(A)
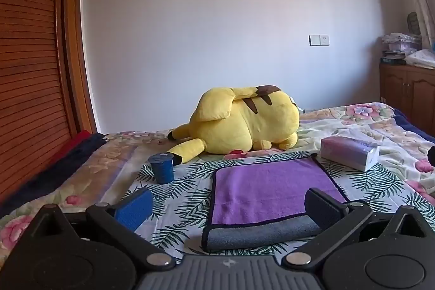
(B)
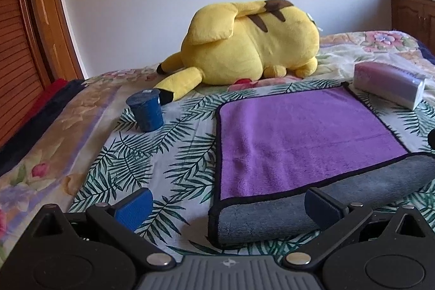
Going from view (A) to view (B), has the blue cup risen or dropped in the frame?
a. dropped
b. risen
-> b
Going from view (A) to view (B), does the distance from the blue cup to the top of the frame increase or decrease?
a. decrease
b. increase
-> a
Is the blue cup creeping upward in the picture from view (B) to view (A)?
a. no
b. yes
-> a
